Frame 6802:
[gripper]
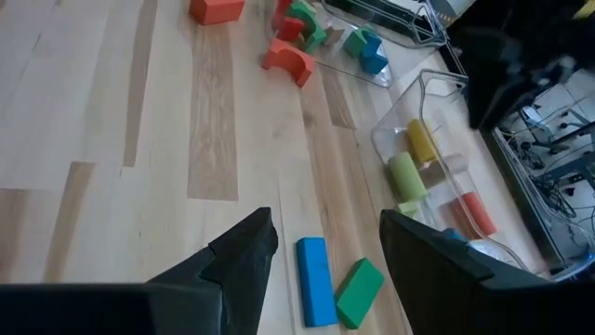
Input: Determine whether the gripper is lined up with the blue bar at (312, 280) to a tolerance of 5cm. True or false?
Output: False
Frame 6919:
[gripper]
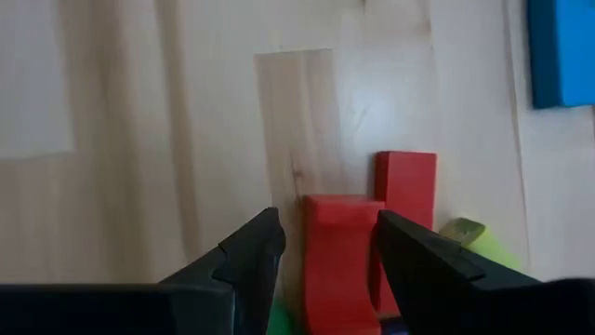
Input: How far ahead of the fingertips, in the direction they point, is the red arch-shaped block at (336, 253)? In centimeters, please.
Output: 0.7cm
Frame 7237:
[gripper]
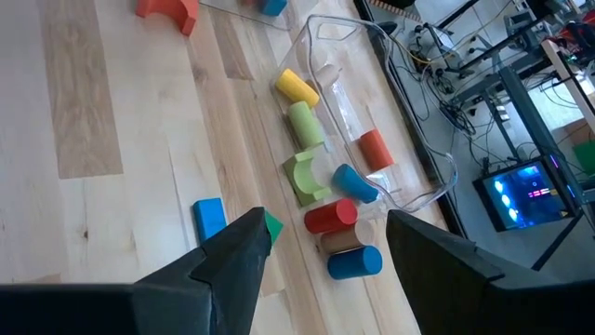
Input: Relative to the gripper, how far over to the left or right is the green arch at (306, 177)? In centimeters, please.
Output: 0.6cm to the left
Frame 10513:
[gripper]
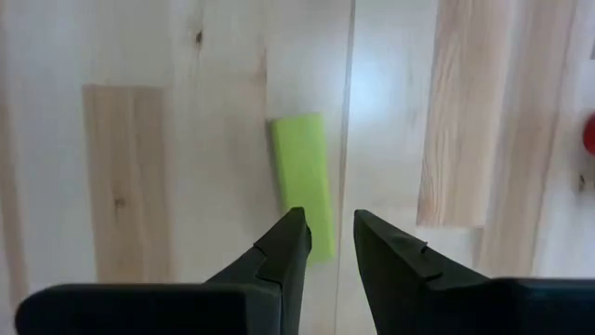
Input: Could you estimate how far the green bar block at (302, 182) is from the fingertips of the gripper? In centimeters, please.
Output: 4.5cm
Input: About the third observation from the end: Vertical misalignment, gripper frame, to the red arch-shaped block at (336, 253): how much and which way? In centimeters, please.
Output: 2.0cm down
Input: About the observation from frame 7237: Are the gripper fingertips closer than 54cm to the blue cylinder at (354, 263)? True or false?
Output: True
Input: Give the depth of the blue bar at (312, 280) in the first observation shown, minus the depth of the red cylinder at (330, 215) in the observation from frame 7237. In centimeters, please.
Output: -7.0cm
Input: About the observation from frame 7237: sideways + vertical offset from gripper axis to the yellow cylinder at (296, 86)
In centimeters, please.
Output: 1.9cm to the left, 1.9cm up
